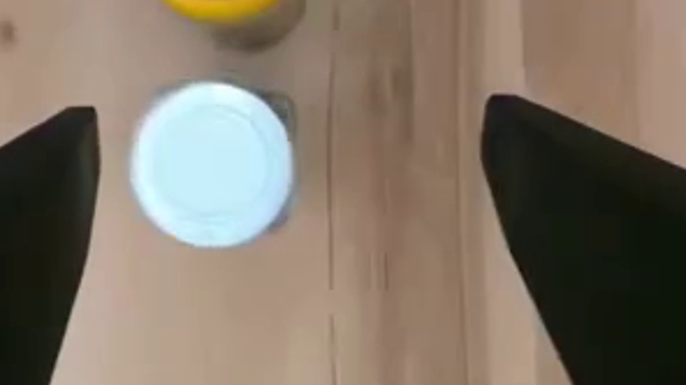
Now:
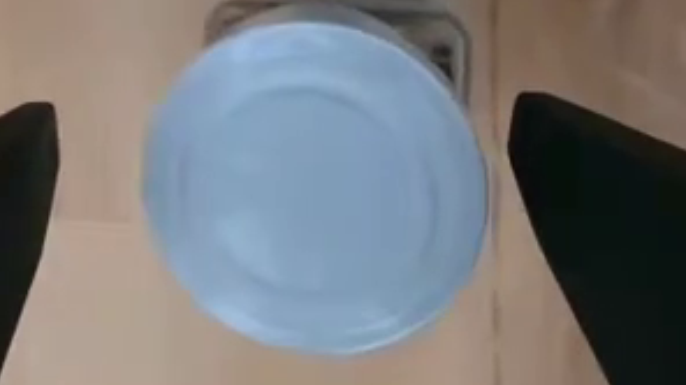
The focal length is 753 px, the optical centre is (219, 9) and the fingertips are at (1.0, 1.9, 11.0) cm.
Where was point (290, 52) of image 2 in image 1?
[208, 96]
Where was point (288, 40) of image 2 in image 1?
[207, 91]
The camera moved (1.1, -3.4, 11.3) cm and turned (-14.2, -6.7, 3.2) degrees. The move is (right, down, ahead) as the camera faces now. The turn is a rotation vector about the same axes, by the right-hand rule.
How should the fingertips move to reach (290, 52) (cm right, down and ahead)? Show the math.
In image 1: (208, 96)
Lens distortion: small
Without the rotation = (208, 96) rotated by (14.2, 6.7, -3.2) degrees = (296, -94)
Disparity in y = -94 - 52 = -146 px
Pixels from centre = -94 - 9 = -103 px
Depth = (focal length * move down - pixels from centre * move ahead) / disparity = (753 * (-3.4) - (-103) * 11.3) / (-146) = (-2560.2 - (-1163.9)) / (-146) = -1396.3 / (-146) = 9.6 cm
Right of the camera = (x - centre x) * depth / focal length = (290 - 219) * 9.6 / 753 = 0.9 cm
Down from the camera = (y - centre y) * depth / focal length = (52 - 9) * 9.6 / 753 = 0.5 cm
Offset = (right, down, depth) - fingertips = (0.9, 0.5, 9.6) - (1.0, 1.9, 11.0) = (-0.1, -1.4, -1.4) cm
Would closing now pinch that exact spot? maybe
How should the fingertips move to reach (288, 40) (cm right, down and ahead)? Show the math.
In image 1: (207, 91)
Lens distortion: small
Without the rotation = (207, 91) rotated by (14.2, 6.7, -3.2) degrees = (295, -99)
Disparity in y = -99 - 40 = -139 px
Pixels from centre = -99 - 9 = -108 px
Depth = (focal length * move down - pixels from centre * move ahead) / disparity = (753 * (-3.4) - (-108) * 11.3) / (-139) = (-2560.2 - (-1220.4)) / (-139) = -1339.8 / (-139) = 9.6 cm
Right of the camera = (x - centre x) * depth / focal length = (288 - 219) * 9.6 / 753 = 0.9 cm
Down from the camera = (y - centre y) * depth / focal length = (40 - 9) * 9.6 / 753 = 0.4 cm
Offset = (right, down, depth) - fingertips = (0.9, 0.4, 9.6) - (1.0, 1.9, 11.0) = (-0.1, -1.5, -1.4) cm
Would closing now pinch that exact spot? no
